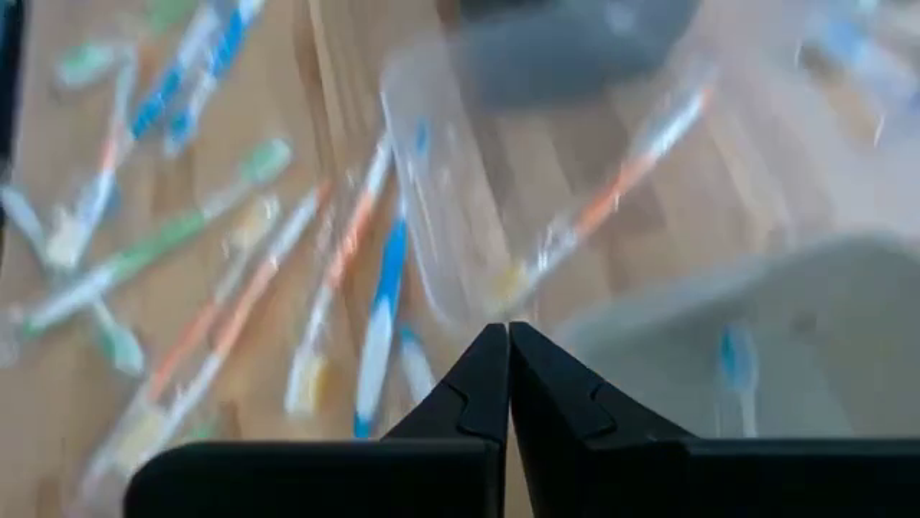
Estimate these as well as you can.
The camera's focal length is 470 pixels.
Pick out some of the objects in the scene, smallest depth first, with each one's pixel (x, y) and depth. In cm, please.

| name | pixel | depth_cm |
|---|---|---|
| blue toothbrush | [739, 361] | 22.0 |
| clear plastic container | [833, 325] | 22.1 |
| blue toothbrush | [416, 367] | 23.8 |
| blue toothbrush | [384, 308] | 25.0 |
| clear plastic container | [503, 131] | 27.9 |
| green toothbrush | [272, 157] | 29.1 |

